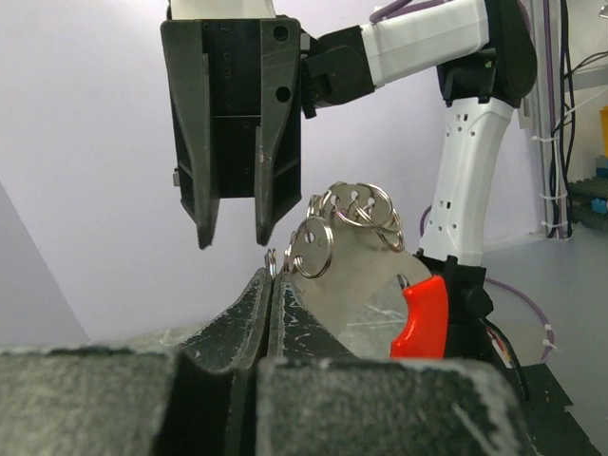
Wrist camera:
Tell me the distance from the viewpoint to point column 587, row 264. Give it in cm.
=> 66.3
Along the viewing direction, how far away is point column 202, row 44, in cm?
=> 21.4
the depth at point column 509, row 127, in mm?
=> 742
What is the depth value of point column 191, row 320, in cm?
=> 89.6
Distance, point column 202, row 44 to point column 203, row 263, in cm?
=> 67.5
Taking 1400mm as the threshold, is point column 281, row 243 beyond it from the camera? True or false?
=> false
